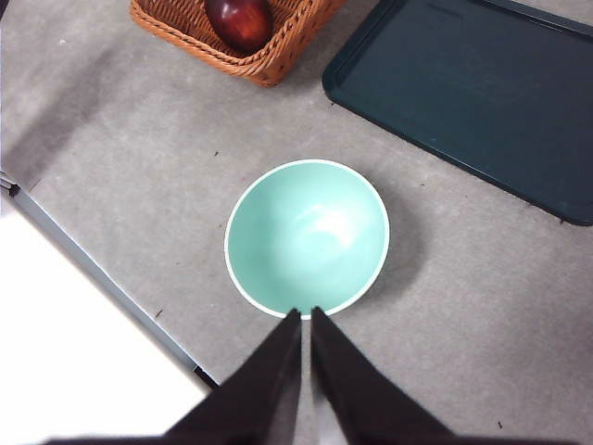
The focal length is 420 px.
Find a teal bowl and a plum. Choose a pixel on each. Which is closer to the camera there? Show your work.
Teal bowl: pixel (306, 236), depth ≈ 34.7 cm
Plum: pixel (239, 20), depth ≈ 39.0 cm
Compare the depths: 34.7 < 39.0
Closer to the camera: teal bowl
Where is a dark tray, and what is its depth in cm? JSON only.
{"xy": [463, 93], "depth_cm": 36.1}
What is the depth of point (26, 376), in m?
0.370
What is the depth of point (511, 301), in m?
0.298
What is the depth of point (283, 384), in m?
0.084
